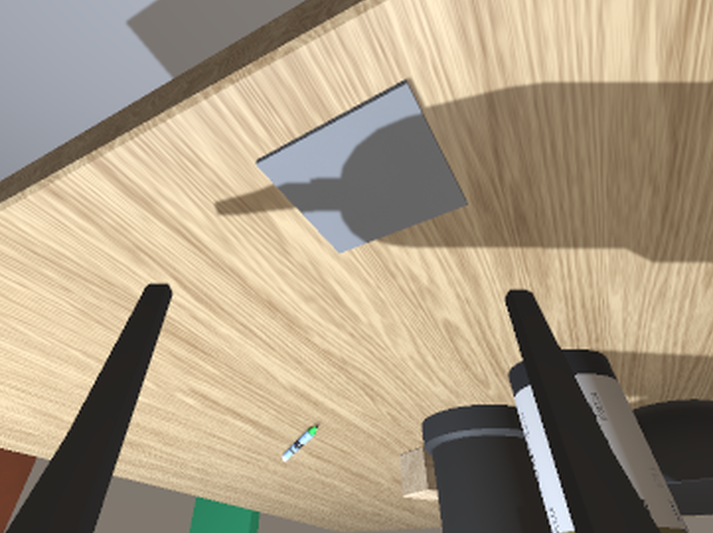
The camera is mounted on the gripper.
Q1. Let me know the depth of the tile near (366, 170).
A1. 5 inches

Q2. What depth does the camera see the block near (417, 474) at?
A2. 16 inches

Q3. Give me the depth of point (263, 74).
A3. 4 inches

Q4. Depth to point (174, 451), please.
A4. 16 inches

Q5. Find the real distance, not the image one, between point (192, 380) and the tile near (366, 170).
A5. 8 inches

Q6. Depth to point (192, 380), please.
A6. 11 inches

